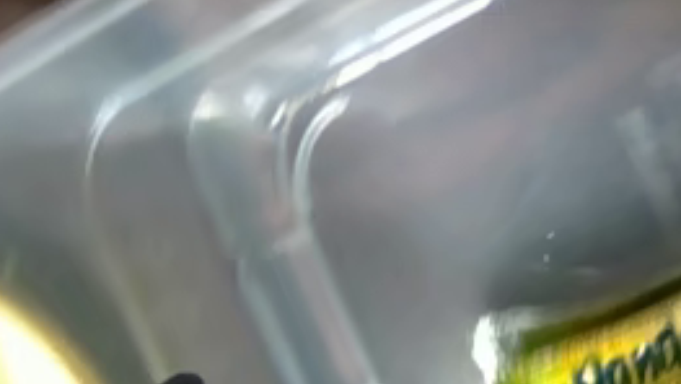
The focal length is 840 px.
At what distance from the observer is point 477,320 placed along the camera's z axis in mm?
212

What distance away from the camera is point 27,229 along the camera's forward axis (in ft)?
0.491

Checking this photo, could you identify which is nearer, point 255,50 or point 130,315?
point 130,315

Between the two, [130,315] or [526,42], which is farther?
[526,42]

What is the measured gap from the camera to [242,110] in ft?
0.708

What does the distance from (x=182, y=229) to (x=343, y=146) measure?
0.159ft

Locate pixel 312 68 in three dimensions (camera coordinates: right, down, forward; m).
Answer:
(-0.006, -0.031, 0.214)

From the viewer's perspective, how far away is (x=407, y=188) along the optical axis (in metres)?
0.214

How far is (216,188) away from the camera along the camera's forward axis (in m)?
0.216

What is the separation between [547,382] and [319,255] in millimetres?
70

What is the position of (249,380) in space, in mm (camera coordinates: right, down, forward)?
(-23, 49, 231)

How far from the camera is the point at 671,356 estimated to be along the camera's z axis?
17.6 centimetres

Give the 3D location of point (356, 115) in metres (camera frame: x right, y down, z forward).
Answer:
(0.005, -0.020, 0.217)

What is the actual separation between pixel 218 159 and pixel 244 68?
23 millimetres

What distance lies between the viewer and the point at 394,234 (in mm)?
217

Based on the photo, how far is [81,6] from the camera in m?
0.125

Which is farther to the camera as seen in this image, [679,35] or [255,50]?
[255,50]

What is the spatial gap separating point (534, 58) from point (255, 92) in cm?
7.0

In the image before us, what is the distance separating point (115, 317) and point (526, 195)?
0.098 m

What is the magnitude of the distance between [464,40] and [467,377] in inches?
3.35

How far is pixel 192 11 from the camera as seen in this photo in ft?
0.442
